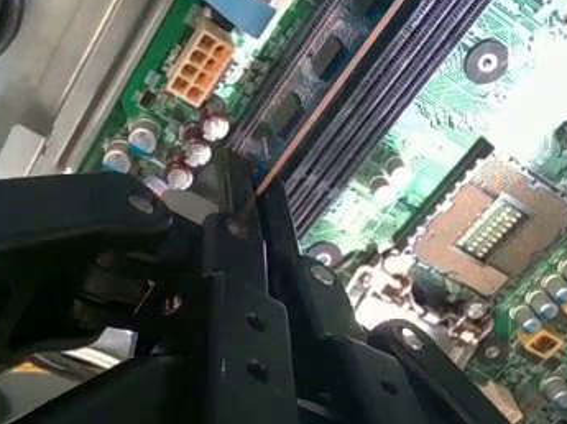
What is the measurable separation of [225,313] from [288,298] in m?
0.029

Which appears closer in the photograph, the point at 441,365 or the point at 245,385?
the point at 245,385

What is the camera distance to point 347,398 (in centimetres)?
9.0

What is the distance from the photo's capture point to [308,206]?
0.192 meters

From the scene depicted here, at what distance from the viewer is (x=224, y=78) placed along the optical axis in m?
0.169

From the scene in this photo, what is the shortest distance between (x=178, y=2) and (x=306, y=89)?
41 millimetres

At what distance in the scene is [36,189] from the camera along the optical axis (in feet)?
0.316

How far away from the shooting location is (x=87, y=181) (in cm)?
10.7

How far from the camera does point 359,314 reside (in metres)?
0.213

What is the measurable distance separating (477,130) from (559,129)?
0.079ft

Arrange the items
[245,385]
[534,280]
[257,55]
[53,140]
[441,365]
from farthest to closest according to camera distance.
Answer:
[534,280], [53,140], [257,55], [441,365], [245,385]

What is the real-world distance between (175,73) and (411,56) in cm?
6.2

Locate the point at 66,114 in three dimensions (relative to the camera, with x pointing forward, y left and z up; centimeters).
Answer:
(18.7, 6.4, 2.9)

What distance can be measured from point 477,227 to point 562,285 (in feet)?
0.124

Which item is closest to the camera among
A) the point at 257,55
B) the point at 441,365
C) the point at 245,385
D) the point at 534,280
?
the point at 245,385

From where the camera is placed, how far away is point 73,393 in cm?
7.5

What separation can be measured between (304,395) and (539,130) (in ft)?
0.424

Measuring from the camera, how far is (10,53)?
7.05 inches

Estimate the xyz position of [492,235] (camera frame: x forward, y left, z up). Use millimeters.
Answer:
(211, -65, -7)

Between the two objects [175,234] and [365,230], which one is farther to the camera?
[365,230]

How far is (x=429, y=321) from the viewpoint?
0.716 feet

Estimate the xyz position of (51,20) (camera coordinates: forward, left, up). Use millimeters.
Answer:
(176, 65, 54)
